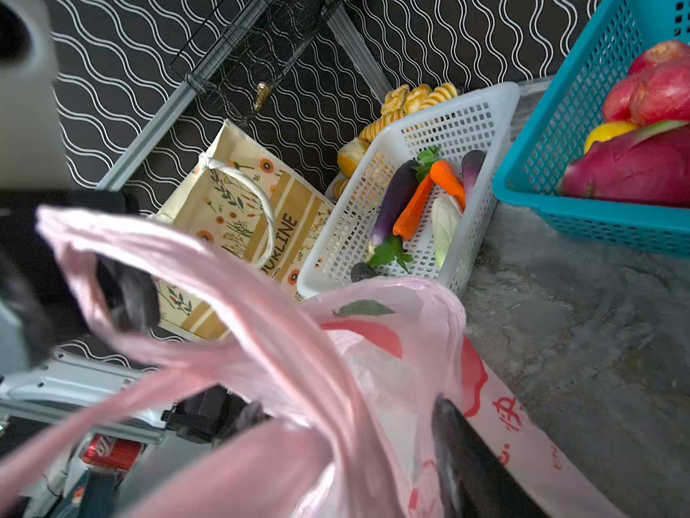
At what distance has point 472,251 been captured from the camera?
1.211 ft

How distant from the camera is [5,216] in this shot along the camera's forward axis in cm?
12.4

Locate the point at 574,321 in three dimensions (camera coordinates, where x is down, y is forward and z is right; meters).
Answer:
(0.059, 0.289, 0.232)

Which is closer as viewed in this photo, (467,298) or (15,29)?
(15,29)

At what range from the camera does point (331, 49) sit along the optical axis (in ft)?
2.399

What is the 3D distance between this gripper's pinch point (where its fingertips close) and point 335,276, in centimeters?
40.7

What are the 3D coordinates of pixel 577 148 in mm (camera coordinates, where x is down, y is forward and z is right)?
(-125, 339, 279)

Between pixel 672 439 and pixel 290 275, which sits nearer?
pixel 672 439

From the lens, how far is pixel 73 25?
0.491 meters

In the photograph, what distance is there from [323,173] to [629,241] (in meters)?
0.658

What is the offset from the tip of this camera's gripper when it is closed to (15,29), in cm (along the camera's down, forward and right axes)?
(-13.0, 1.4, -12.6)

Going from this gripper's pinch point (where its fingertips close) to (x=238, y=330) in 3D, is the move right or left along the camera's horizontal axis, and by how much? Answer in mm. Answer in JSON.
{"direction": "left", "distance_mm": 30}

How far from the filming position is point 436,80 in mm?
685

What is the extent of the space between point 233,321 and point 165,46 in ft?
2.302

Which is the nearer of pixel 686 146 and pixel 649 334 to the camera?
pixel 686 146

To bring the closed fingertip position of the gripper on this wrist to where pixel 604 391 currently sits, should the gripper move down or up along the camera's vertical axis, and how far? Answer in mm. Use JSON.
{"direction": "down", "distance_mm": 59}

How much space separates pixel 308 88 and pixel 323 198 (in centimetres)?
31.3

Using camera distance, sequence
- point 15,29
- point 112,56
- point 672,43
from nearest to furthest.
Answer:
1. point 15,29
2. point 672,43
3. point 112,56

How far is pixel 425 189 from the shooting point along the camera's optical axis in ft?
1.668

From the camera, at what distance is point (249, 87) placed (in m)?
0.651

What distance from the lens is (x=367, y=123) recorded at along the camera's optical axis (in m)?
0.831

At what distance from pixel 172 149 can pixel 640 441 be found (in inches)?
30.81

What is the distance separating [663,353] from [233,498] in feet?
1.103

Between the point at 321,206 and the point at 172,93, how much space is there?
1.175ft

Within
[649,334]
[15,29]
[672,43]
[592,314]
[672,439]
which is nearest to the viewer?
[15,29]

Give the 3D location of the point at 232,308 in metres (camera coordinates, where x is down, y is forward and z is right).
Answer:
(0.013, 0.084, -0.032)

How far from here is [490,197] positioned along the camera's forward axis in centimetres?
38.2
